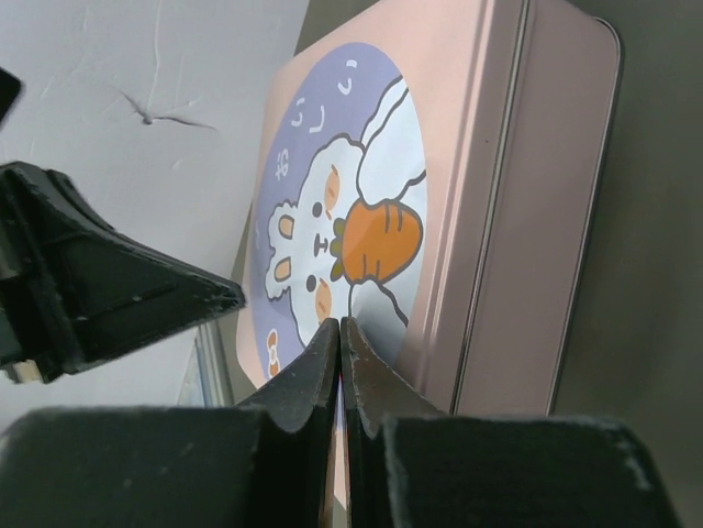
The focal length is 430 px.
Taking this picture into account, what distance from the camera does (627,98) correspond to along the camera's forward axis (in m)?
0.131

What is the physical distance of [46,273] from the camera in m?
0.190

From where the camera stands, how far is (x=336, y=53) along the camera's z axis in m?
0.172

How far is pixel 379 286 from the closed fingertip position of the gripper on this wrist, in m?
0.024

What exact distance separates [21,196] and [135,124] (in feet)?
0.987

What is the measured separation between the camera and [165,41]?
414mm

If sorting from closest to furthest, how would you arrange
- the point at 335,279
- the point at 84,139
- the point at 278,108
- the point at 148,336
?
the point at 335,279 < the point at 148,336 < the point at 278,108 < the point at 84,139

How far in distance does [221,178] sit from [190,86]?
0.112 meters

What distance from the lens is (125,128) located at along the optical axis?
1.481 feet

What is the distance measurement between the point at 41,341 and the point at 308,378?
0.161m

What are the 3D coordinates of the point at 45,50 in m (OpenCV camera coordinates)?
(-0.278, -0.198, 0.387)

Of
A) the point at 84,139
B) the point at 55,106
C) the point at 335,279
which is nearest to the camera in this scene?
the point at 335,279

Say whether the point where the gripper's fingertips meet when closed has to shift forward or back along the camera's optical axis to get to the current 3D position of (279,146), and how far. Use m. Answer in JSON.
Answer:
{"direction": "forward", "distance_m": 0.077}

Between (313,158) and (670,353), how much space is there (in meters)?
0.144

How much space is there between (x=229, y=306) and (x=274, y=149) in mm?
88

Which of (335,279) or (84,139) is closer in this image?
(335,279)

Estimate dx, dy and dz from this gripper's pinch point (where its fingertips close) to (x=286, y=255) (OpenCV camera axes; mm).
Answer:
(-28, -26, 59)

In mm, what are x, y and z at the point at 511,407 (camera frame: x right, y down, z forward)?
(48, 42, 127)

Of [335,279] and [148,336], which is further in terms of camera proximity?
[148,336]

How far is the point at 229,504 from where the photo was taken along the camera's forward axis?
0.097 feet

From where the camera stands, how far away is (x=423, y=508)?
29 mm

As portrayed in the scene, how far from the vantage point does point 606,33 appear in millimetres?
124

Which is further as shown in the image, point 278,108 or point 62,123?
point 62,123

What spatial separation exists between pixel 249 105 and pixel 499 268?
43.5cm

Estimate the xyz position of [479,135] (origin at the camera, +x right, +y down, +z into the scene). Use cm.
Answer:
(3.2, -3.3, 10.7)

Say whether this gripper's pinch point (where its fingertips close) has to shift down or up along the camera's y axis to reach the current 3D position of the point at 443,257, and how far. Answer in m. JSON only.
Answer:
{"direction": "up", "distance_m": 0.023}

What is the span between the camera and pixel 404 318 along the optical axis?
0.122 meters
